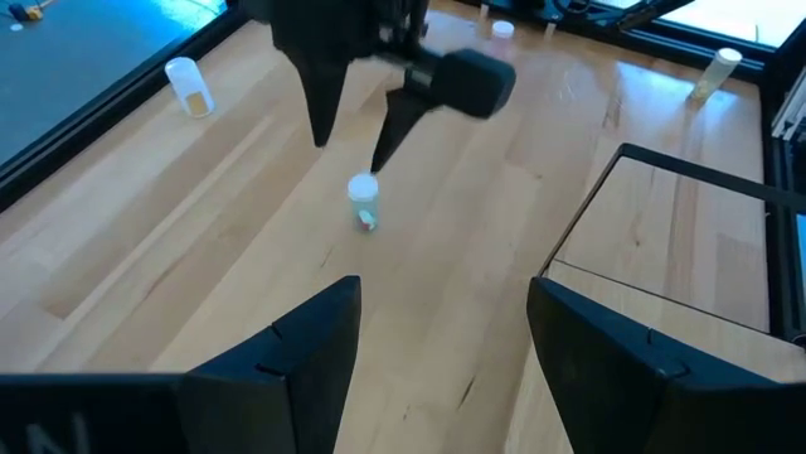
The separation between the fingertips and the round white cap at (362, 187) measures 27 cm.
